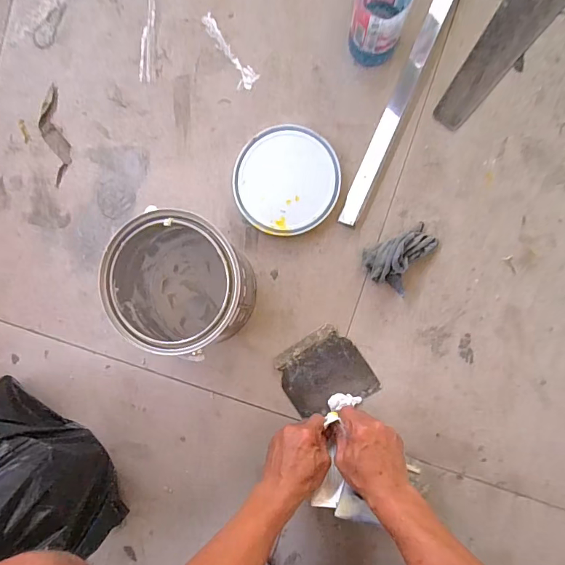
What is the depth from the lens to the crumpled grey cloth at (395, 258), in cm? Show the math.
Opposite edges: (421, 222), (376, 282)
Real size parallel to the image plane ≈ 10.0 cm
Size in pixels = √((421 - 376)² + (282 - 222)²) = 75 px
Focal length ≈ 410 px
Depth = focal length × real size / size in pixels = 410 × 10.0 / 75 = 54.7 cm
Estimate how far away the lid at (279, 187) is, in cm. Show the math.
Opposite edges: (287, 124), (287, 236)
Real size parallel to the image plane ≈ 15.4 cm
Size in pixels = 236 - 124 = 112 px
Depth = focal length × real size / size in pixels = 410 × 15.4 / 112 = 56.4 cm
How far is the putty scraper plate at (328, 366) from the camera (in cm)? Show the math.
Opposite edges: (288, 398), (360, 352)
Real size parallel to the image plane ≈ 11.8 cm
Size in pixels = √((360 - 288)² + (398 - 352)²) = 85 px
Depth = focal length × real size / size in pixels = 410 × 11.8 / 85 = 56.9 cm
